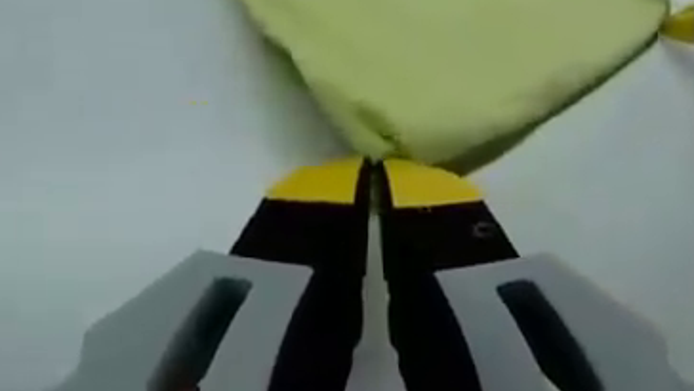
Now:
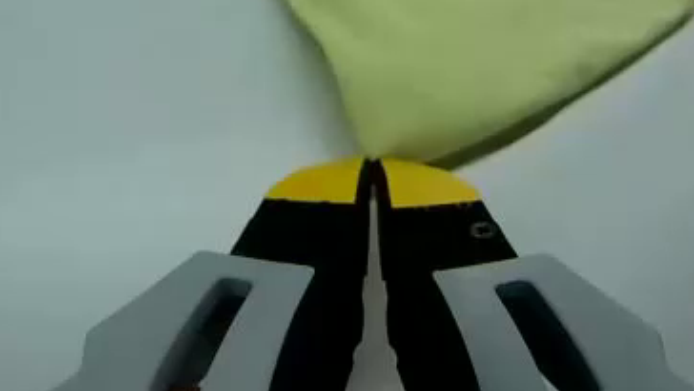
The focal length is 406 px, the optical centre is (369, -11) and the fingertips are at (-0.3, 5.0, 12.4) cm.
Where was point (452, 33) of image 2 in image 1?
[415, 49]
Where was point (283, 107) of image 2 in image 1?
[246, 117]
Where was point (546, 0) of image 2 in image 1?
[513, 20]
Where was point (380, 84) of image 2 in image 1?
[351, 96]
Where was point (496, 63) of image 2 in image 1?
[461, 82]
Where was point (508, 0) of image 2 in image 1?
[474, 19]
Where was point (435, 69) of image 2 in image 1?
[397, 86]
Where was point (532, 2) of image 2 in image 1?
[499, 22]
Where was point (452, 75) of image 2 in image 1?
[415, 92]
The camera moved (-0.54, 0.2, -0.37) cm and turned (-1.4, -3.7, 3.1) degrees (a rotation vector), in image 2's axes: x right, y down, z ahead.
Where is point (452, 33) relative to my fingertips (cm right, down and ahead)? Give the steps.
Match in image 1: (415, 49)
Lens distortion: small
Corrected for the turn = (415, 49) rotated by (1.4, 3.7, -3.1) degrees = (445, 36)
Shift in x = 445 - 452 = -7 px, too small to triangulate
Depth: about 18.1 cm
Right of the camera = (x - centre x) * depth / focal length = (452 - 369) * 18.1 / 406 = 3.7 cm
Down from the camera = (y - centre y) * depth / focal length = (33 - (-11)) * 18.1 / 406 = 2.0 cm
Offset = (right, down, depth) - fingertips = (3.7, 2.0, 18.1) - (-0.3, 5.0, 12.4) = (4.0, -3.0, 5.7) cm
If I closed now, would that point be between the fingertips? no
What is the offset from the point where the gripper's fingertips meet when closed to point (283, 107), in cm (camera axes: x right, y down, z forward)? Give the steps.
Match in image 1: (246, 117)
Lens distortion: too large to triangulate
Depth: about 14.3 cm
Right of the camera: about -3.2 cm
Down from the camera: about 4.4 cm
Offset = (right, down, depth) - fingertips = (-3.2, 4.4, 14.3) - (-0.3, 5.0, 12.4) = (-2.9, -0.6, 1.9) cm
If I closed now, would that point be between the fingertips? no
